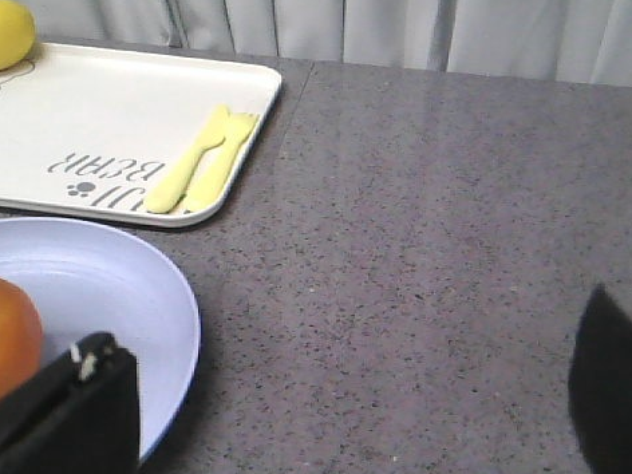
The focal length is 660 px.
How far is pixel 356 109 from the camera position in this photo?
61.4 centimetres

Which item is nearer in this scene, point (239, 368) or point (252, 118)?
point (239, 368)

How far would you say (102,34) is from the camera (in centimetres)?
73.5

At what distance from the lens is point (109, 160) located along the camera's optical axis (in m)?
0.53

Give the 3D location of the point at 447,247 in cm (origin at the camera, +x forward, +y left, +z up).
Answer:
(45.2, -9.1, -0.7)

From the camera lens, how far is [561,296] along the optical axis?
416 mm

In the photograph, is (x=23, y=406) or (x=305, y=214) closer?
(x=23, y=406)

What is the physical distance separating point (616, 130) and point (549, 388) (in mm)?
329

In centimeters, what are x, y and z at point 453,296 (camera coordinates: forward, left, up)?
(41.4, -8.6, -3.7)

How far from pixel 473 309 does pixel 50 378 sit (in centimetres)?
33.6

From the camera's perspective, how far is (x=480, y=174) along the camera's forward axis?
0.53m

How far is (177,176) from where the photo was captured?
0.50 metres

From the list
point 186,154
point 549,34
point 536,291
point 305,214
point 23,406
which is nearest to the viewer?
point 23,406

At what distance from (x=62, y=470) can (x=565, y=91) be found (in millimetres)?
657

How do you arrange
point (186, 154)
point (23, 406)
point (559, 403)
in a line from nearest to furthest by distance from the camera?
point (23, 406), point (559, 403), point (186, 154)

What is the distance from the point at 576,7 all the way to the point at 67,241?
0.52m

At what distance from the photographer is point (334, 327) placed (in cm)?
39.1

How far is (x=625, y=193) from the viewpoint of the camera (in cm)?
51.2

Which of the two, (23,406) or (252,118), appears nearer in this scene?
(23,406)

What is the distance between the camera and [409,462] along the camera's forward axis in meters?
0.32

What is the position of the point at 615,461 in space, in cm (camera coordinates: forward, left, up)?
(10.1, -4.5, -3.4)

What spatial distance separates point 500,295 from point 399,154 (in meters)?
0.18

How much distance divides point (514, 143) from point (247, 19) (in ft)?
1.03
